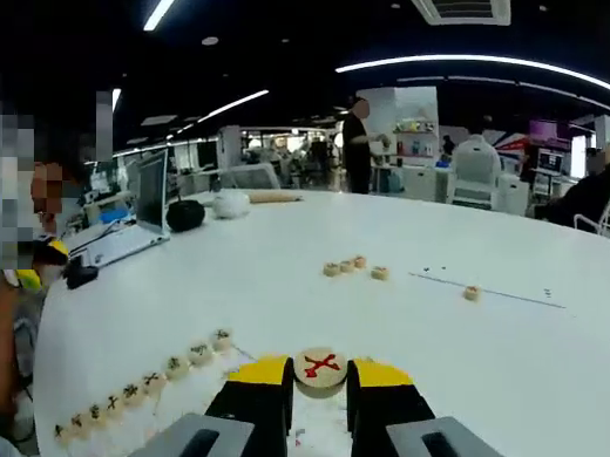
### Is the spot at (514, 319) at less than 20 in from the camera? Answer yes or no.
Yes

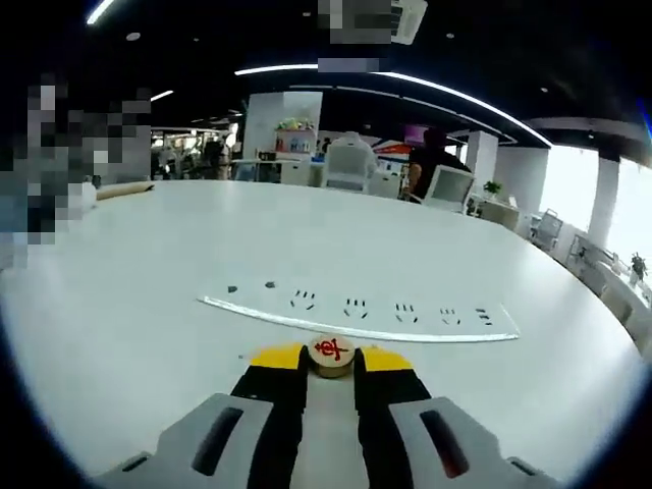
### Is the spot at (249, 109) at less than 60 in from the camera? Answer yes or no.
No

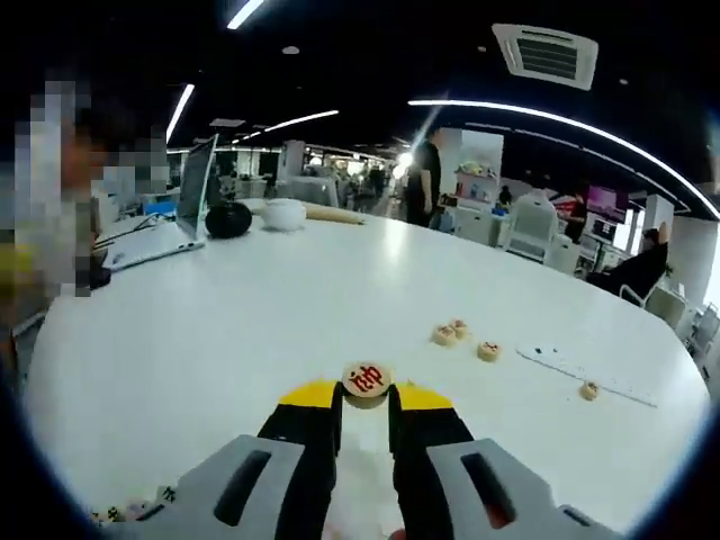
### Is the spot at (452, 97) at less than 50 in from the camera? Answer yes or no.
No

